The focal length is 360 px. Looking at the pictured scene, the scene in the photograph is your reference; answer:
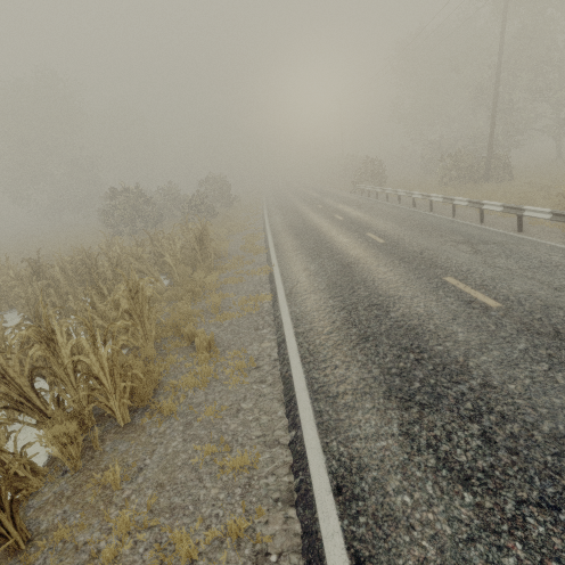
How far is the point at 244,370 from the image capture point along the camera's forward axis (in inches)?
243

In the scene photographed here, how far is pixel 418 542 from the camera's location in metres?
3.05

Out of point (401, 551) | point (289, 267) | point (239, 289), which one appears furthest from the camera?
point (289, 267)

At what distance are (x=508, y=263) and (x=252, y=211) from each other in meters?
22.3

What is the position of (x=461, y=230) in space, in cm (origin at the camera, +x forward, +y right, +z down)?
(1246, 596, -177)

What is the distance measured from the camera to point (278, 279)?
10.3 m

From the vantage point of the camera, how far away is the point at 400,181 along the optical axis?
3238 centimetres

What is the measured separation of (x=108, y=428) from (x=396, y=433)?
3870 mm

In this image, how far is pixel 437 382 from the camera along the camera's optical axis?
485cm

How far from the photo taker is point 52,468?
4.64 metres

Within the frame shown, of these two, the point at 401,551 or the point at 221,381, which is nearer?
the point at 401,551

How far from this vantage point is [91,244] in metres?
22.8

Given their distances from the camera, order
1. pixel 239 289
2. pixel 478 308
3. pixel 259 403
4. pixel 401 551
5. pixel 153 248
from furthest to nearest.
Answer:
pixel 153 248
pixel 239 289
pixel 478 308
pixel 259 403
pixel 401 551

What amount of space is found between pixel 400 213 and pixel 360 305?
36.7 feet

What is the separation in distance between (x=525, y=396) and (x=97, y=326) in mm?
8060

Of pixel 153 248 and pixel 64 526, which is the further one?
pixel 153 248

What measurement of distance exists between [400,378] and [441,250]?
21.2 feet

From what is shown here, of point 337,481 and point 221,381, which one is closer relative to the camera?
point 337,481

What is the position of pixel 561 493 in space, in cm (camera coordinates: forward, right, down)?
(324, 227, 172)

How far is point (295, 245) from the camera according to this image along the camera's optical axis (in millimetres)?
13925

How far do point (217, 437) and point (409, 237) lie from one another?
975cm

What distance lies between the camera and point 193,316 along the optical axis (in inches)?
350
